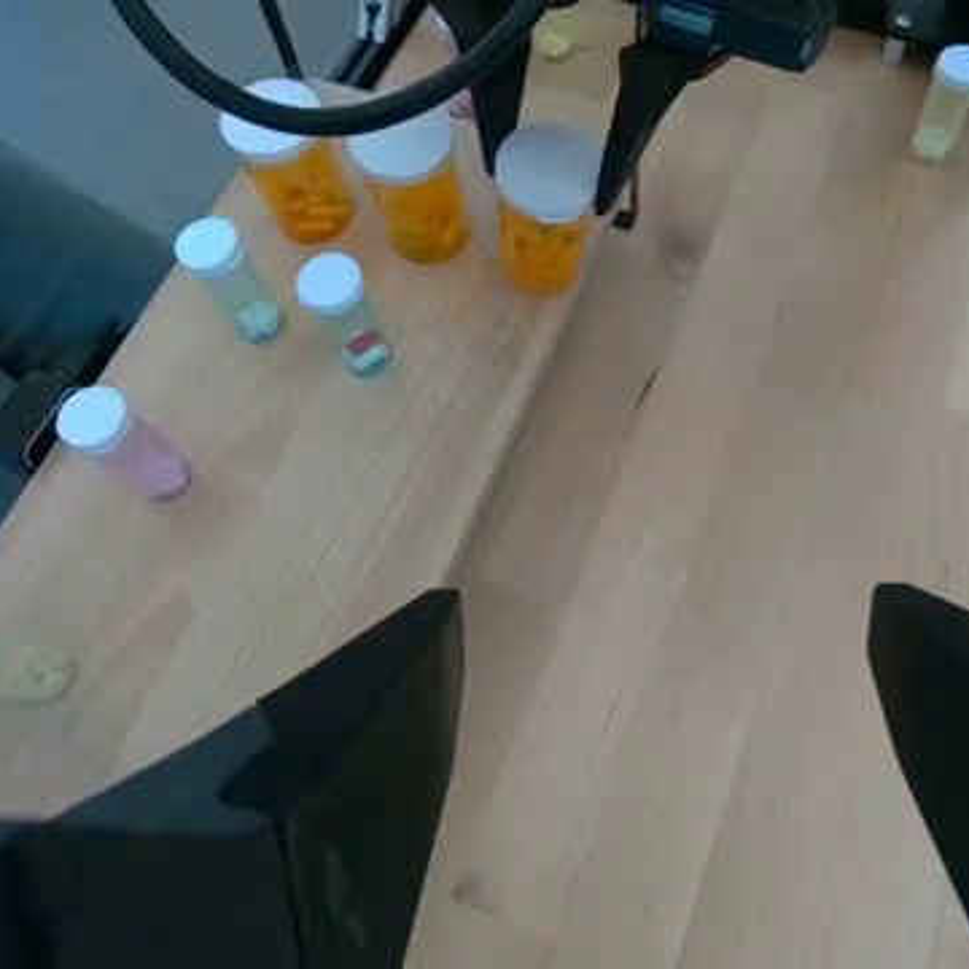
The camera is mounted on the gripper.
Question: How far forward until the jaws are level with the cap near (327, 281)?
a) 412 mm b) 643 mm c) 265 mm d) 170 mm
Answer: c

Question: How far forward until the jaws are level with the small yellowish medicine bottle near (550, 157)?
a) 289 mm b) 620 mm c) 134 mm
Answer: a

Question: In this wrist-cam shot, should you move up or down to point straight at the small yellowish medicine bottle near (550, 157)?
a) down b) up
Answer: b

Question: Can you see if the cap near (327, 281) is left of the fingertips?
a) No b) Yes
Answer: b

Question: How far is the small yellowish medicine bottle near (550, 157) displaced sideways from the gripper fingers?
a) 33 mm to the left b) 33 mm to the right
Answer: a

